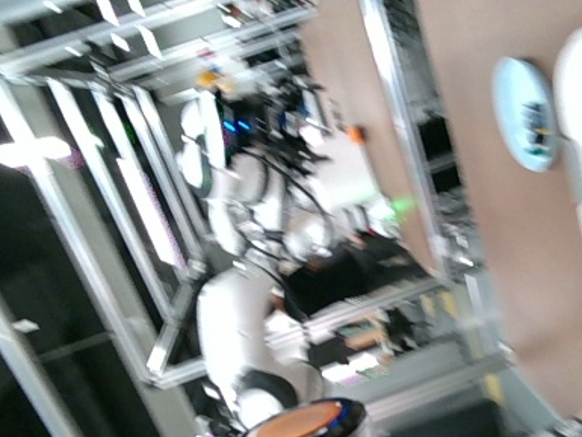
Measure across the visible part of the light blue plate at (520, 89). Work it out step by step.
True span ≈ 18.2 cm
Edges: (514, 59), (537, 172)
Span in pixels = √((537 - 514)² + (172 - 59)²) = 115 px
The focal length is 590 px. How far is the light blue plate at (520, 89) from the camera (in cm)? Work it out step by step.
Depth = focal length · true span / span in pixels = 590 · 18.2 / 115 = 93.4 cm
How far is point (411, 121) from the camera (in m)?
2.042
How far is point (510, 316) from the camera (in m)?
1.478
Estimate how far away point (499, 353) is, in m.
1.659
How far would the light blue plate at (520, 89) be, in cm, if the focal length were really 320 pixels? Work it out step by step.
Depth = focal length · true span / span in pixels = 320 · 18.2 / 115 = 50.6 cm
